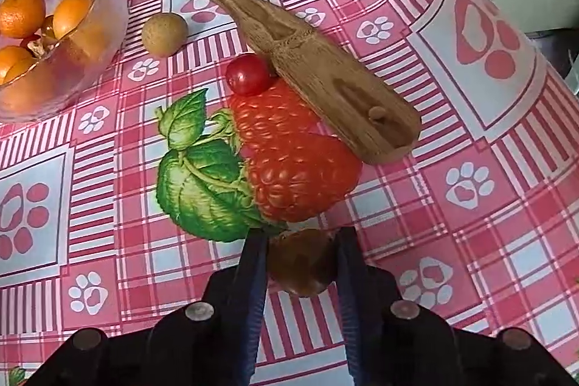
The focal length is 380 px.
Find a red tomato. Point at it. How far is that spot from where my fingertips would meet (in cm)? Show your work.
Where the fingertips would meet: pixel (301, 249), depth ≈ 12.9 cm
Red tomato: pixel (249, 75), depth ≈ 16.2 cm
Forward = object depth − fingertip depth = 16.2 − 12.9 = 3.3 cm
Right of the fingertips ≈ -2.3 cm
Down from the fingertips ≈ -6.8 cm
Distance = √(forward² + right² + down²) = √(3.3² + (-2.3)² + (-6.8)²) = 7.9 cm
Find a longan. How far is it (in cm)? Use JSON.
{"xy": [164, 33], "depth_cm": 18.6}
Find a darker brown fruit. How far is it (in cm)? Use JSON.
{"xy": [301, 262], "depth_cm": 11.3}
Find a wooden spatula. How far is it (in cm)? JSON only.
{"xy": [309, 59], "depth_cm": 17.0}
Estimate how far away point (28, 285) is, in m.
0.129
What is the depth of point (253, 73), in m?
0.162
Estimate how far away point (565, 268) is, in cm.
10.0
